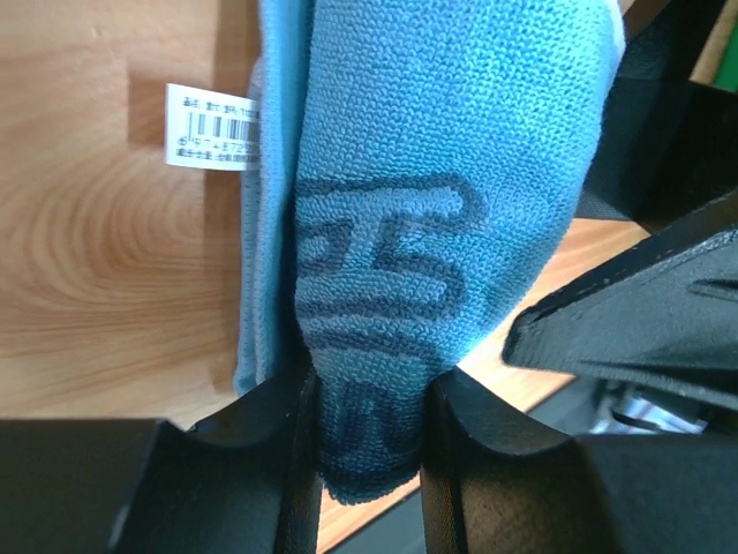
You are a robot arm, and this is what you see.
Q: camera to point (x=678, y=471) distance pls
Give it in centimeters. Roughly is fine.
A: 3 cm
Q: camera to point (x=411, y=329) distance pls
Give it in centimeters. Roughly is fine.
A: 10 cm
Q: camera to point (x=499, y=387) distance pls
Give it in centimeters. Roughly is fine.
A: 27 cm
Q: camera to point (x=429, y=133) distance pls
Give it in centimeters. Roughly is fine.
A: 9 cm
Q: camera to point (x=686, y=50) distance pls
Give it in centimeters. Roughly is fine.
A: 14 cm
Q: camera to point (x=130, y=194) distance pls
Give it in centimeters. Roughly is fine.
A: 10 cm
